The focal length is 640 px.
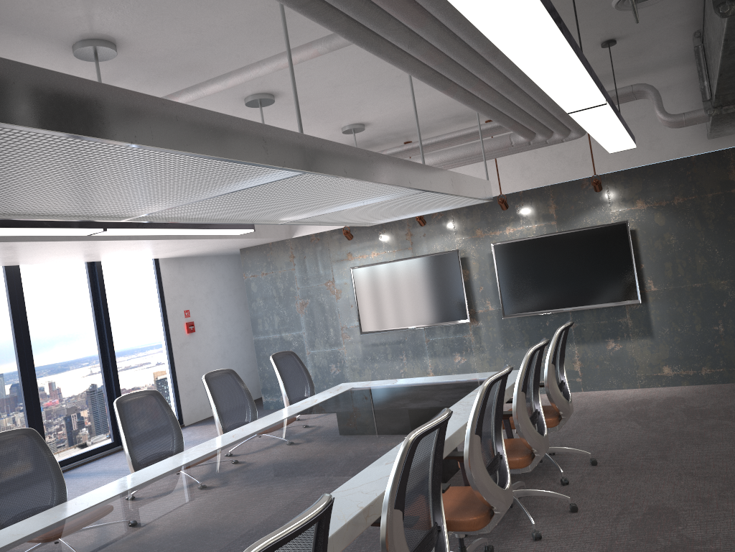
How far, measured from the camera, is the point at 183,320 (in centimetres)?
986

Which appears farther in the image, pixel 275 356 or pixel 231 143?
pixel 275 356

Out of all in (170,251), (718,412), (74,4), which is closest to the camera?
(74,4)

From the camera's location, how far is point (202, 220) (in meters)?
4.42

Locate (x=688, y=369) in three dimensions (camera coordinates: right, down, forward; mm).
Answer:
(3619, 1047, 7173)

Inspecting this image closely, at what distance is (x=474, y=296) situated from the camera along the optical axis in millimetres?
8262

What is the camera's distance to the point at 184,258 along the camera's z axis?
10.1 metres

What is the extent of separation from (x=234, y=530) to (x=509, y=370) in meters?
1.52

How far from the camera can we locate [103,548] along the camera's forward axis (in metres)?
2.75

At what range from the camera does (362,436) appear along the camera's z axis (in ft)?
13.2

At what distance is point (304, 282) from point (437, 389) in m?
4.52

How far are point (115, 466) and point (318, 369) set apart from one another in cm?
305

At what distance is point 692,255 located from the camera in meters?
7.09

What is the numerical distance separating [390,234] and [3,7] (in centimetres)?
601

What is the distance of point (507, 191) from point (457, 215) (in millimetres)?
722

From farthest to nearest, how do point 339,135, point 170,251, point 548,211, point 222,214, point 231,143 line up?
point 170,251 > point 548,211 > point 339,135 > point 222,214 > point 231,143

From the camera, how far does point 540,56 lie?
95.2 inches

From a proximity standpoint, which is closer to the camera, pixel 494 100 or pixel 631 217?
pixel 494 100

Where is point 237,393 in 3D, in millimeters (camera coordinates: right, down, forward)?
(-1107, 1003, 5440)

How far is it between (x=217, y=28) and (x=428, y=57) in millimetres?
1379

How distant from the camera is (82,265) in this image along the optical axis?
851 centimetres

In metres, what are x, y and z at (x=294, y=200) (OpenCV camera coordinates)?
(-0.48, -0.50, 4.18)

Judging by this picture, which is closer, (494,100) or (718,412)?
(494,100)
